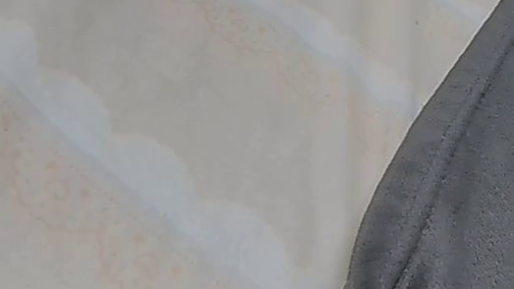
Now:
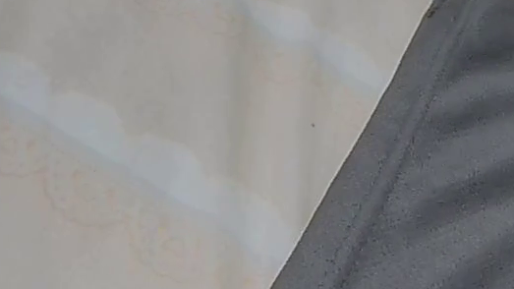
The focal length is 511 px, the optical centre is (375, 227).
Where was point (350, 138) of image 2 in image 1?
[444, 39]
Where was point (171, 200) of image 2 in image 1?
[310, 45]
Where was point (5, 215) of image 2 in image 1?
[171, 25]
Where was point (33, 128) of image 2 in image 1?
out of view
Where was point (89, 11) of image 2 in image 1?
out of view
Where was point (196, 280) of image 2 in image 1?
[328, 104]
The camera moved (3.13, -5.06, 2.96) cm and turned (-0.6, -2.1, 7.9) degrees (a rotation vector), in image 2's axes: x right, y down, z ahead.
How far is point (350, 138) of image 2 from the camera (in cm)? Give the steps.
Same point in image 1: (444, 39)
Lens distortion: too large to triangulate
Estimated depth: about 16.0 cm
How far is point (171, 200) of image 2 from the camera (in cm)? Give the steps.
Same point in image 1: (310, 45)
Lens distortion: too large to triangulate
Estimated depth: about 13.1 cm
